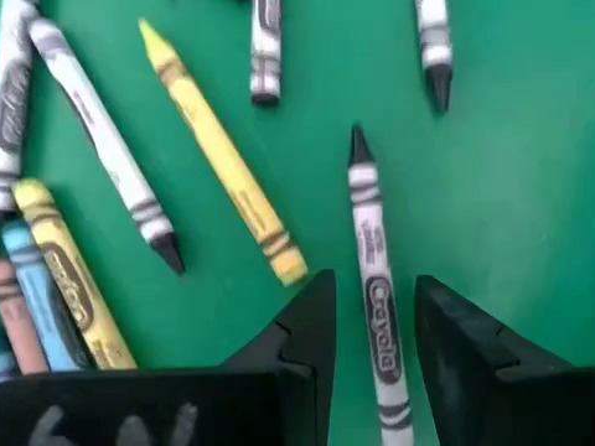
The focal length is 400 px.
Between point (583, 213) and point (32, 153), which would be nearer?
point (583, 213)

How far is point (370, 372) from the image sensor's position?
0.113 m

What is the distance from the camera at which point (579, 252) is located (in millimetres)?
107

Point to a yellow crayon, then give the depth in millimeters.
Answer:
(222,161), 119 millimeters

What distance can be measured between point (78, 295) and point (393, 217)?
9.5 cm

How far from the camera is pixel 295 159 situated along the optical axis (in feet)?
0.404

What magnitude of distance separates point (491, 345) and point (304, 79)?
95mm

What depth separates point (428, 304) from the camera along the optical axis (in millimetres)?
84

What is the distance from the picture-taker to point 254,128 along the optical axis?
126 millimetres

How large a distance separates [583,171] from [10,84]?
0.176 m

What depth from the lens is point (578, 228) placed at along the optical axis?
10.8cm

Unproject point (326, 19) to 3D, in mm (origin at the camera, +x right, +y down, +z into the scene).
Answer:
(9, -65, 127)

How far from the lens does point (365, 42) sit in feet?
0.407

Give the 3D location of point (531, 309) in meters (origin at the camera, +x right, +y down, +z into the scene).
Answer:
(0.067, 0.025, 0.108)

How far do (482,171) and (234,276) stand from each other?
0.263ft

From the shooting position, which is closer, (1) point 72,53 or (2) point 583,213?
(2) point 583,213

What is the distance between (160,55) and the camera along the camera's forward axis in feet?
0.414
